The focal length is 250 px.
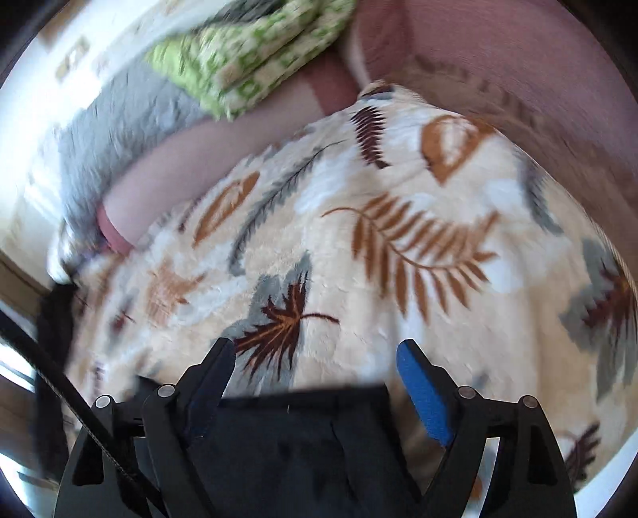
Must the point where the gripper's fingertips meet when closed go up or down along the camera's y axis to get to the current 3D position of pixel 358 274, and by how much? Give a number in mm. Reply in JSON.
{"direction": "up", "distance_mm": 37}

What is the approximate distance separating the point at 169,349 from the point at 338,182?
308mm

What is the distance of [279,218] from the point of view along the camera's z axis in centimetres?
31.1

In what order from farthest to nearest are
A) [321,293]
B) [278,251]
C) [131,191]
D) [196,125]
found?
[131,191] > [196,125] > [278,251] > [321,293]

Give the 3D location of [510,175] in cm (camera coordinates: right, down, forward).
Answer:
(21.9, -11.1, 19.2)

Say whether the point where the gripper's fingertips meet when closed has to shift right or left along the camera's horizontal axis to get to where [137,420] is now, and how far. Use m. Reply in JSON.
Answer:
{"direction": "left", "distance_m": 0.060}

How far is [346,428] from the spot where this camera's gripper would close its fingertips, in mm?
72

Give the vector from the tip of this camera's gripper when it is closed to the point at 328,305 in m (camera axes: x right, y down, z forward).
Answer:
(0.011, -0.009, 0.083)

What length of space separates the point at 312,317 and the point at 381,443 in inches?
4.83

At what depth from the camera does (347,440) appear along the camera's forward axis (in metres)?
0.137

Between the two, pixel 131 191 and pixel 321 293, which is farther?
pixel 131 191

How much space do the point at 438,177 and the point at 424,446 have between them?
0.880 ft

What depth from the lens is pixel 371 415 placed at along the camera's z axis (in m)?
0.139

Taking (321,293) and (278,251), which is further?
(278,251)

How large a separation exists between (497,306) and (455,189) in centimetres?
14.0

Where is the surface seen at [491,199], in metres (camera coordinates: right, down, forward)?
(0.184, -0.078, 0.197)

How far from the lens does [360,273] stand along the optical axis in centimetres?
20.9

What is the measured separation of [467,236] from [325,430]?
0.205 meters

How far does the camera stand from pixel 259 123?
444 millimetres

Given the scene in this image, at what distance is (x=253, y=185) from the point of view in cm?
39.1

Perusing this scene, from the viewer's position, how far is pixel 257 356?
226 millimetres

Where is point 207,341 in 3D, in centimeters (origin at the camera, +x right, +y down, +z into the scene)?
(-12.6, 7.9, 26.2)

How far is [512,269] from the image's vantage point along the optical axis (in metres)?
0.158

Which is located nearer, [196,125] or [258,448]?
[258,448]

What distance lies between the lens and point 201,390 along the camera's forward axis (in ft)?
0.247

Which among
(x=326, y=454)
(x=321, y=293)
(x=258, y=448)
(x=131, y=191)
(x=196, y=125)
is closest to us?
(x=326, y=454)

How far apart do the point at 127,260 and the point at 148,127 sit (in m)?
0.349
